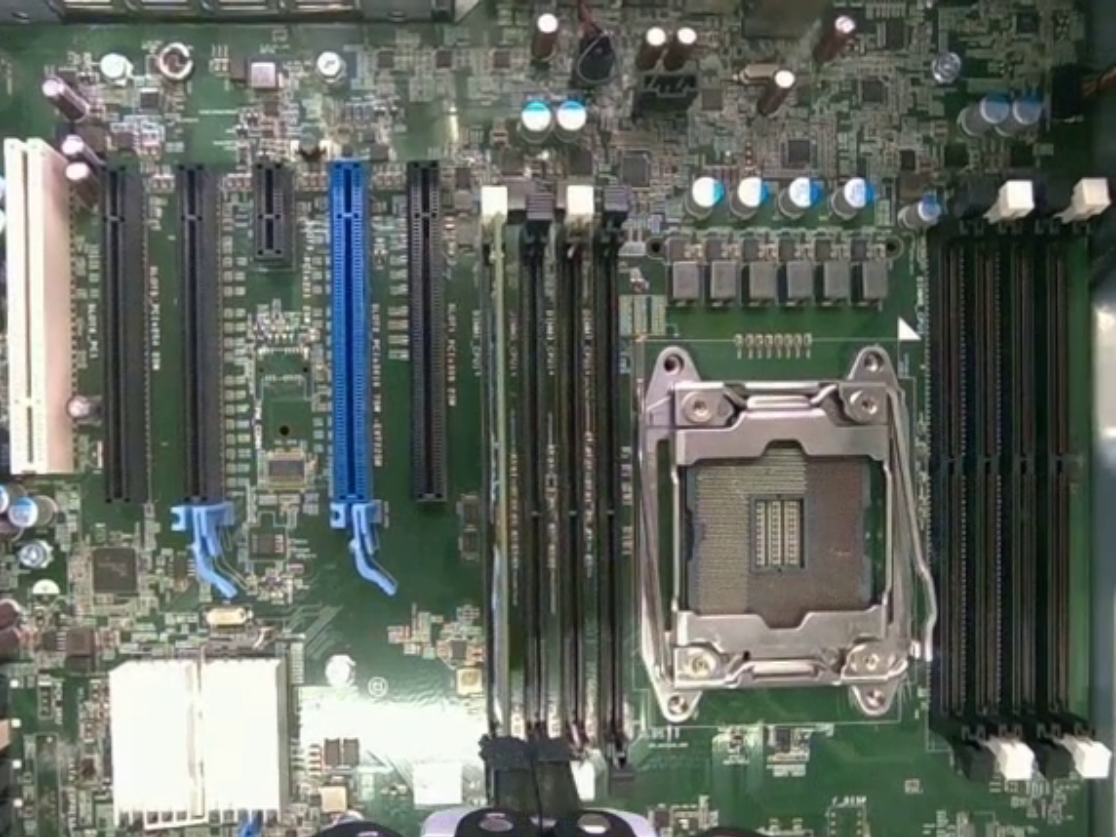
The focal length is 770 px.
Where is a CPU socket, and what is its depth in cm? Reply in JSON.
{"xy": [785, 574], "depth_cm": 21.3}
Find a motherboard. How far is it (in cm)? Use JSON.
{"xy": [594, 379], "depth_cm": 21.3}
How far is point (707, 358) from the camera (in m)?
0.215
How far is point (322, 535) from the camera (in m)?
0.213
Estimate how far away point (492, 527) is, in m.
0.212
